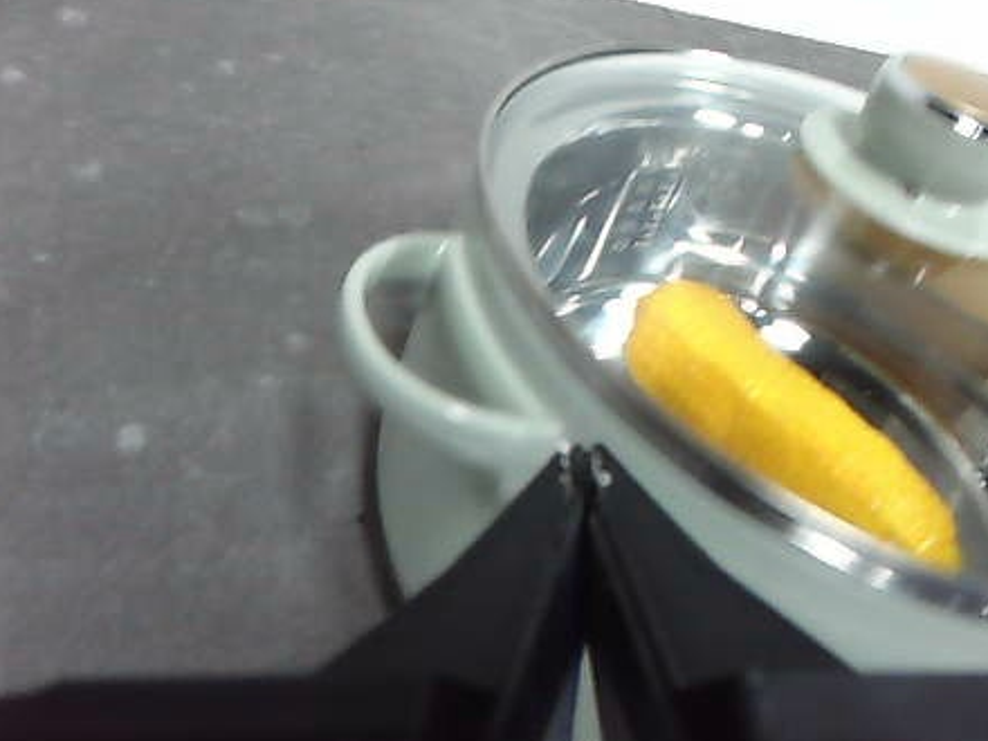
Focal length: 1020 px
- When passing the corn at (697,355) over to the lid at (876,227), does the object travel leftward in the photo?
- no
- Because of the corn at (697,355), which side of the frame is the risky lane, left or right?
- right
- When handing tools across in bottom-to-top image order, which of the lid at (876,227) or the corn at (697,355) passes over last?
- the lid
